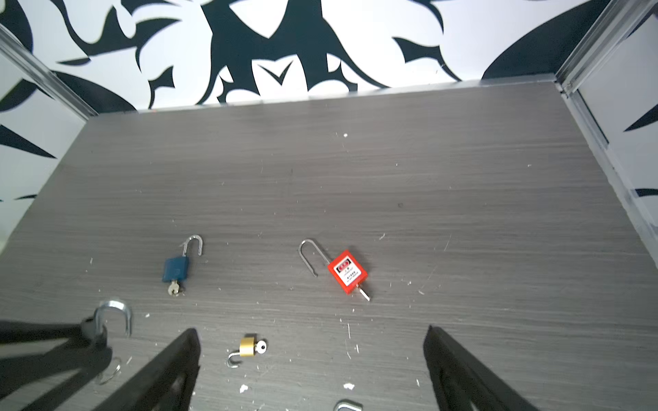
To grab the held lock located at <94, 329> from the side while staying clear of the red padlock located at <347, 272>, approach from its right or left side, camera's view? -> left
Would an on-camera flash light the held lock located at <94, 329> more strongly than the red padlock located at <347, 272>? -> yes
To make the centring error on the held lock located at <94, 329> worse, should the camera be rotated right or left? -> right
